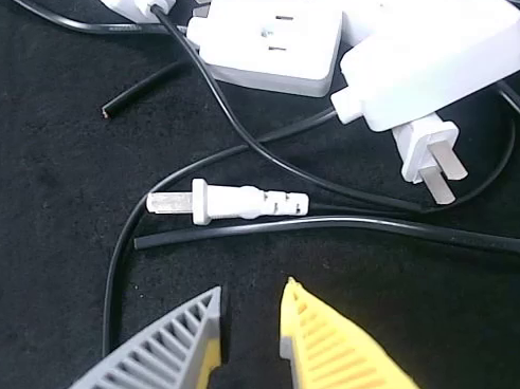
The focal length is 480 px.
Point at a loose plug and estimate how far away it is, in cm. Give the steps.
Pixel: (231, 202)
Edges: (146, 202), (308, 202)
Apparent span = 308 - 146 = 162 px
Physical span: about 5.6 cm
Distance = focal length * physical span / apparent span = 480 * 5.6 / 162 = 16.6 cm
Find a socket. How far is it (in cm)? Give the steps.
Pixel: (268, 37)
Edges: (187, 28), (336, 52)
Apparent span = sqrt((336 - 187)^2 + (52 - 28)^2) = 151 px
Physical span: about 5.6 cm
Distance = focal length * physical span / apparent span = 480 * 5.6 / 151 = 17.8 cm
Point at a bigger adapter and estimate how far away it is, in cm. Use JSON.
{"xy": [437, 48], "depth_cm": 14.0}
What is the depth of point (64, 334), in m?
0.168
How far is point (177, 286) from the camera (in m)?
0.169
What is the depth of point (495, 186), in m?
0.168
